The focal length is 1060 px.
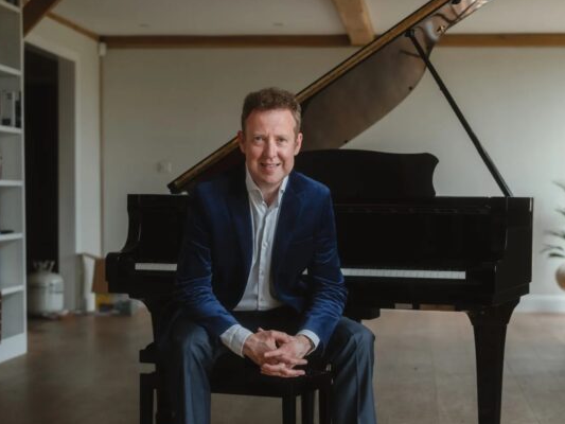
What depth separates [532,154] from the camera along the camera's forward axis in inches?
361

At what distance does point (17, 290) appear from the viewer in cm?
641

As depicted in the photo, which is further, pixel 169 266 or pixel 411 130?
pixel 411 130

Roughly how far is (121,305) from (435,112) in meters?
3.20

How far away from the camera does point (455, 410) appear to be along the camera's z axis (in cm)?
467

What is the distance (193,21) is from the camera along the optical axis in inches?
343

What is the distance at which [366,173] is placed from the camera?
3833 mm

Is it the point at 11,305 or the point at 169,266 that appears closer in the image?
the point at 169,266

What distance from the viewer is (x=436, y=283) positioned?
3403 millimetres

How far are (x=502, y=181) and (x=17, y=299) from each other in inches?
144

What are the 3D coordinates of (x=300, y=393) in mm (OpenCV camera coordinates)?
(53, 530, 3065)

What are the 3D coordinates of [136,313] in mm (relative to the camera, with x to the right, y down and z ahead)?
(-1221, 849, 8899)

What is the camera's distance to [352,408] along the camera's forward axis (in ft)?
10.1

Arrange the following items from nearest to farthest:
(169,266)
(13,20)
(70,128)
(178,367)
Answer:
(178,367) → (169,266) → (13,20) → (70,128)

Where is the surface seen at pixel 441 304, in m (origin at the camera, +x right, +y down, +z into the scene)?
(0.51, 0.30, 3.36)

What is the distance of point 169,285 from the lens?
12.2 feet

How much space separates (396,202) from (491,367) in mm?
634

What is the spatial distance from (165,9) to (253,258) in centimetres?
530

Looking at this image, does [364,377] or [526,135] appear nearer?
[364,377]

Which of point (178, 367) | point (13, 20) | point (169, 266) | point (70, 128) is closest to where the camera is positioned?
point (178, 367)

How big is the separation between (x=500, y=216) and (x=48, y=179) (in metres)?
6.58

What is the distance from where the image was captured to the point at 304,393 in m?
3.26

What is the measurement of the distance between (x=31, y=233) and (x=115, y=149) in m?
1.05
